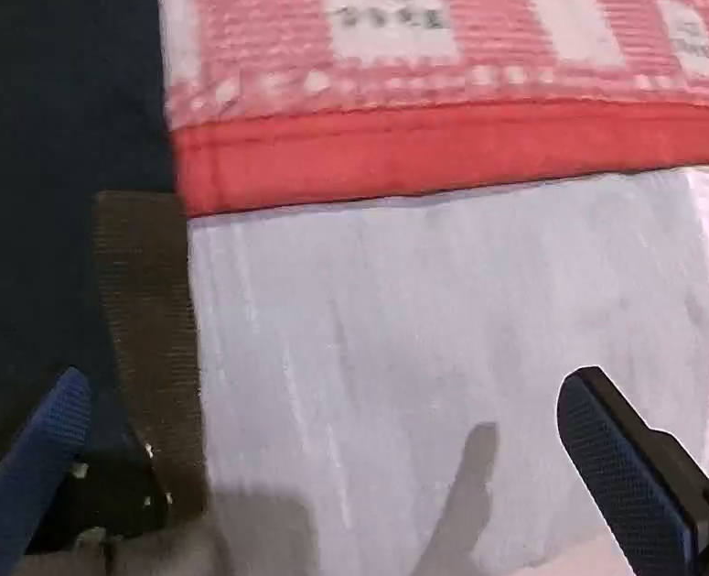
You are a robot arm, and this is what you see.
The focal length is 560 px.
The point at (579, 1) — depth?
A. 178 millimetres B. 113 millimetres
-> A. 178 millimetres
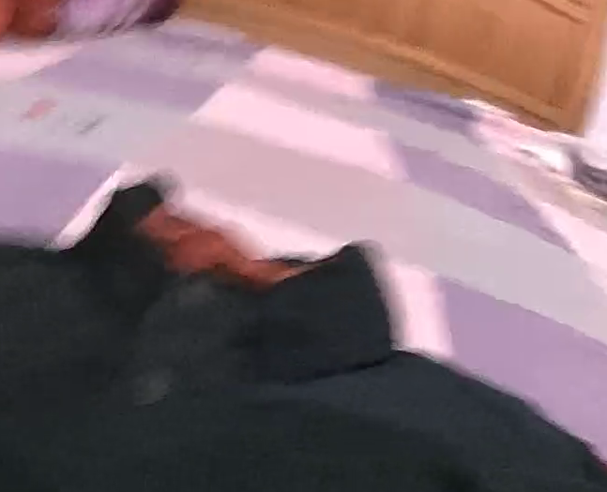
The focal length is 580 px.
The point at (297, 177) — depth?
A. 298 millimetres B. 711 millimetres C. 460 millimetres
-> B. 711 millimetres
